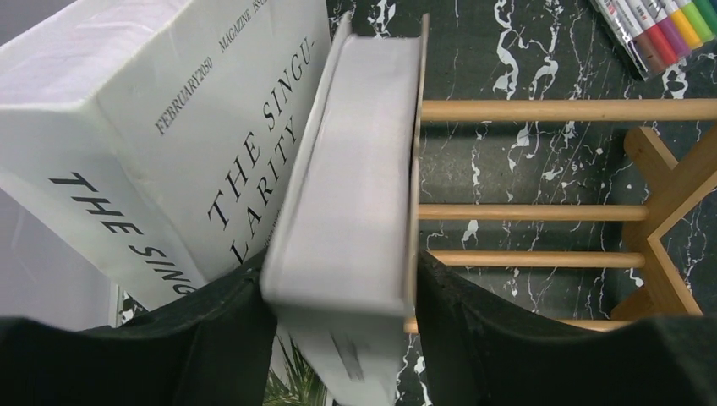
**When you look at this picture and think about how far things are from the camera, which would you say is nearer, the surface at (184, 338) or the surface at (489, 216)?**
It looks like the surface at (184, 338) is nearer.

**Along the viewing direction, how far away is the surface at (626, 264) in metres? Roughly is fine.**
The surface at (626, 264) sits about 0.34 m away.

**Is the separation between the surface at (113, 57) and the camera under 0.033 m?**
no

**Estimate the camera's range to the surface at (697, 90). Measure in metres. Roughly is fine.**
Depth: 0.37 m.

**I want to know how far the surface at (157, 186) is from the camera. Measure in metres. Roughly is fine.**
About 0.09 m from the camera.

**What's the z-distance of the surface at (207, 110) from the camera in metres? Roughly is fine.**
Roughly 0.11 m.

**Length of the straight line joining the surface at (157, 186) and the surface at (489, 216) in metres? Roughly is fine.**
That's roughly 0.32 m.

